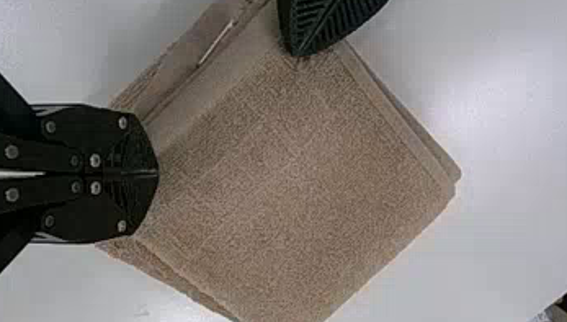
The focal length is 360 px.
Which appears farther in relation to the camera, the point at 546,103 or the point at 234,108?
the point at 546,103

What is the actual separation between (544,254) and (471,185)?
6.09 inches

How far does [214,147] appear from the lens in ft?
0.65

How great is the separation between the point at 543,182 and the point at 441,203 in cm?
17.2

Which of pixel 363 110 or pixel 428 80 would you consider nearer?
pixel 363 110

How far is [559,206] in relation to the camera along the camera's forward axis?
358mm

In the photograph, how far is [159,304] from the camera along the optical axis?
259mm

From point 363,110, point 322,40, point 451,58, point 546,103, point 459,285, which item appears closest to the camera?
point 322,40

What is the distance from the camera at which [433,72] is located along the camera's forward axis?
0.26 metres

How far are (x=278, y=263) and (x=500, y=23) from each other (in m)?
0.24

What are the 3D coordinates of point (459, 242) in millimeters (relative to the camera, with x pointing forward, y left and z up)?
(333, -166, -77)

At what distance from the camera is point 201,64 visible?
19.3 cm

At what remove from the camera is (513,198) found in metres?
0.33

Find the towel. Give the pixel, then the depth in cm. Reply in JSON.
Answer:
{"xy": [293, 174], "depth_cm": 21.6}

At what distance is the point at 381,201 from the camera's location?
0.23 meters

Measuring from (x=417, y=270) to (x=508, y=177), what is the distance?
0.387 ft

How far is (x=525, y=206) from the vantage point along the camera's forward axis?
1.127 feet

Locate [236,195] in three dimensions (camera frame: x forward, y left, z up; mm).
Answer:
(210, 28, -20)
